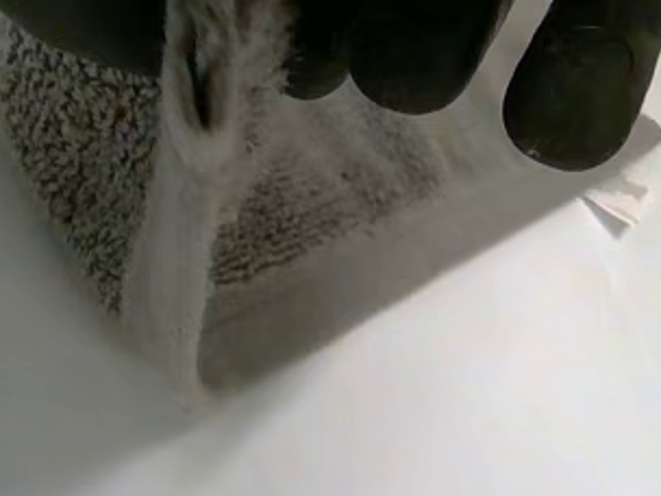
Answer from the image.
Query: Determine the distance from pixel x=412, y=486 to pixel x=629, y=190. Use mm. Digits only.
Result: 209
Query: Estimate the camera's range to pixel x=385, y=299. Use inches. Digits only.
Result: 9.0
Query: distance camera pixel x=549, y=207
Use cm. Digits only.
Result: 30.9
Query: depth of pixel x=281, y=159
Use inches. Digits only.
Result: 8.9
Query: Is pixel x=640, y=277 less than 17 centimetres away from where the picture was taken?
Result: No
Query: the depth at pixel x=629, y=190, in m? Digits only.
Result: 0.365
